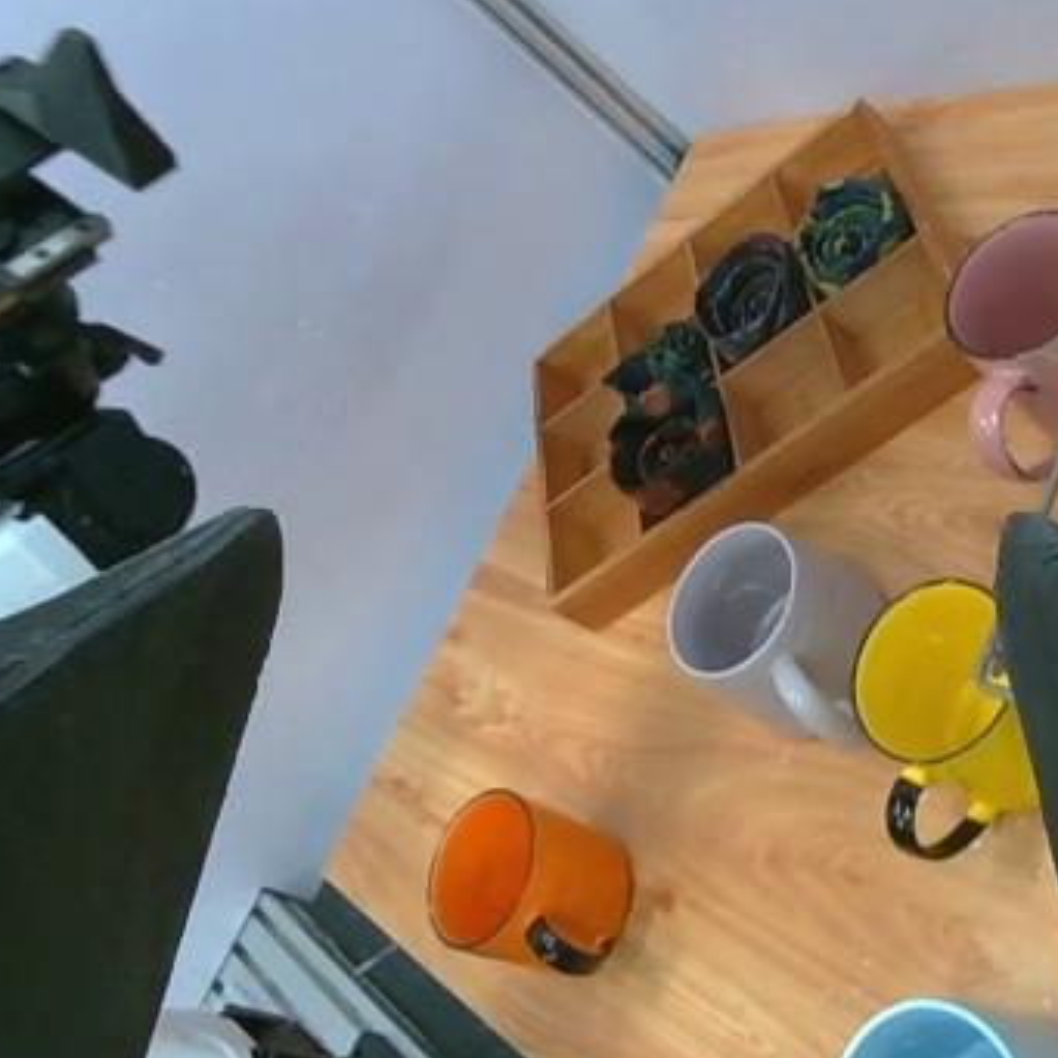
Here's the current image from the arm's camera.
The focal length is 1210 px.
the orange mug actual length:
12 centimeters
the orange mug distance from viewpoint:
69 centimeters
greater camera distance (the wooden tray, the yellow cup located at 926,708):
the wooden tray
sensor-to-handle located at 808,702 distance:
60 centimeters
